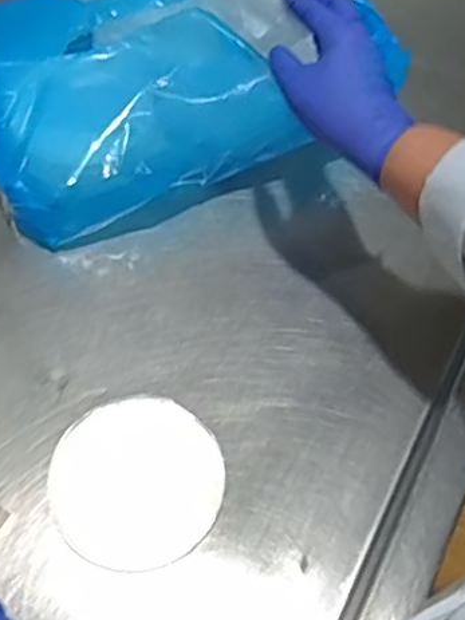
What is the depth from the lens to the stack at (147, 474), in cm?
56.2
